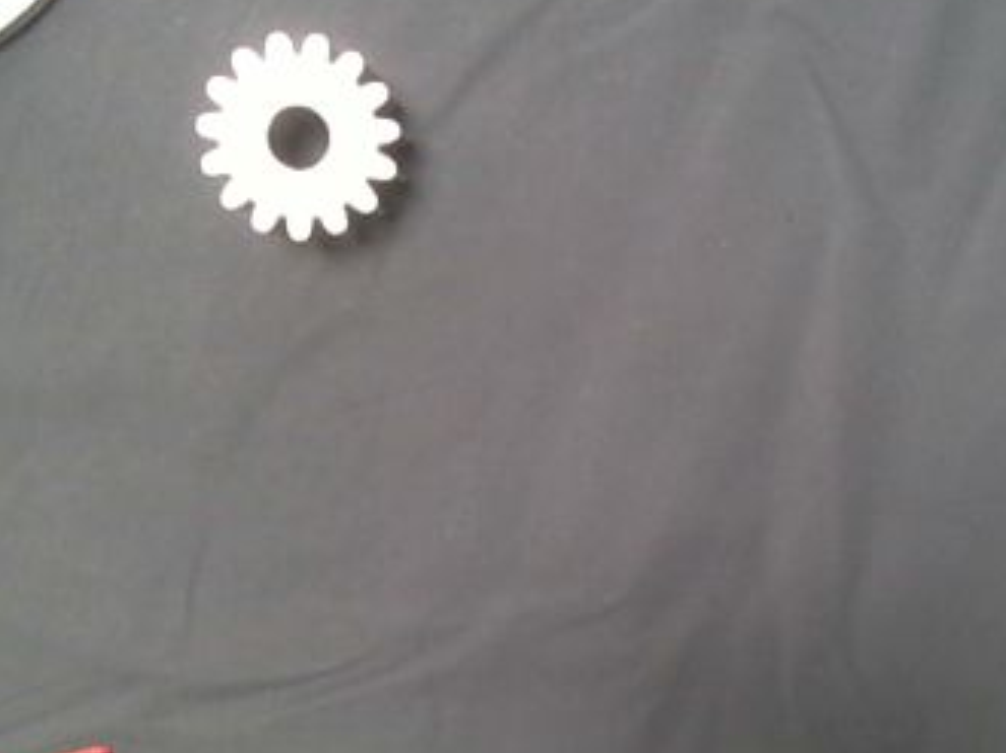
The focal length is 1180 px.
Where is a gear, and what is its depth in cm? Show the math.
Position in the image: (297, 132)
Edge pixels: (205, 137), (397, 137)
Size in pixels = 397 - 205 = 192 px
Actual size: about 5.0 cm
Distance = focal length * actual size / size in pixels = 1180 * 5.0 / 192 = 30.7 cm
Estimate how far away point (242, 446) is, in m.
0.344
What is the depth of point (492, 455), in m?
0.350
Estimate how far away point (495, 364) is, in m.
0.346
